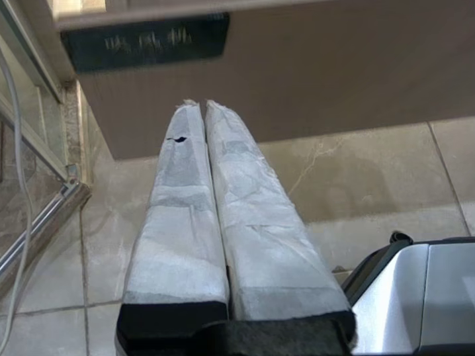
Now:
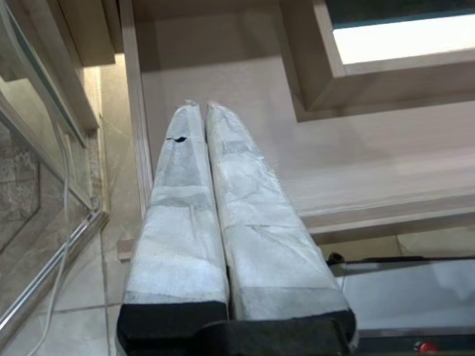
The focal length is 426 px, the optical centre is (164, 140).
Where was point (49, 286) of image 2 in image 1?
[11, 281]
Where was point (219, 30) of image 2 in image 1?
out of view
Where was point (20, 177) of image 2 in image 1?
out of view
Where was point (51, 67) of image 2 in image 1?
out of view
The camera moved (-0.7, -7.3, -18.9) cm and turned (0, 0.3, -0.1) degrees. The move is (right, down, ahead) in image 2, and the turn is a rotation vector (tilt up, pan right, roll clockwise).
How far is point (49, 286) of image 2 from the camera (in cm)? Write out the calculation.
Same point in image 1: (11, 281)
Lens distortion: small
Without the rotation = (11, 281) rotated by (0, -0.3, 0.1) degrees = (8, 281)
Shift in x = 8 - 49 = -41 px
Pixels from centre = 8 - 164 = -156 px
Depth = (focal length * move right - pixels from centre * move ahead) / shift = (426 * (-0.7) - (-156) * (-18.9)) / (-41) = (-298.2 - 2948.4) / (-41) = -3246.6 / (-41) = 79.2 cm
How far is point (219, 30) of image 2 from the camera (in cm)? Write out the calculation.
Same point in image 1: out of view, so can't triangulate
Depth by eye ≈ 70.3 cm
